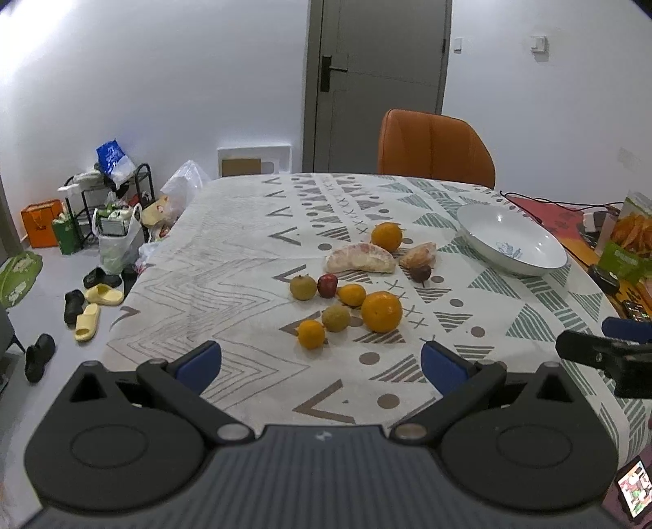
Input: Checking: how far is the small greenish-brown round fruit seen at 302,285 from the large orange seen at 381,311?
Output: Roughly 8.8 cm.
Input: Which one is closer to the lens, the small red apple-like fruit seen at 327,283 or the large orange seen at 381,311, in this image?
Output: the large orange
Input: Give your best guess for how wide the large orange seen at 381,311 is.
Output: It measures about 4.0 cm.
